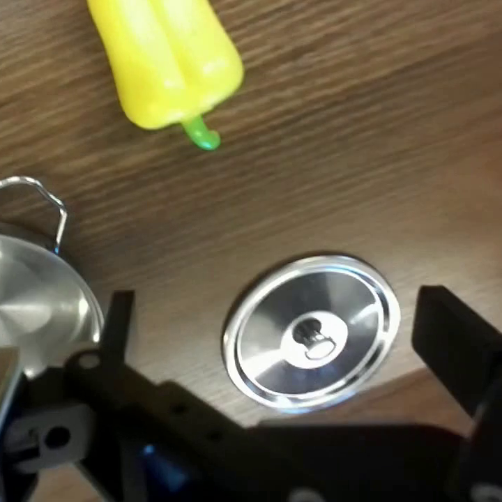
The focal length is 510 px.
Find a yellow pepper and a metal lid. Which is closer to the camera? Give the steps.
Yellow pepper: pixel (174, 60), depth: about 18.5 cm
Metal lid: pixel (314, 319), depth: about 27.5 cm
Compare the depths: 18.5 < 27.5
Answer: yellow pepper
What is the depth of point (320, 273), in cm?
26.4
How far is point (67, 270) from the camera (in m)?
0.226
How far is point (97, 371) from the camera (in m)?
0.109
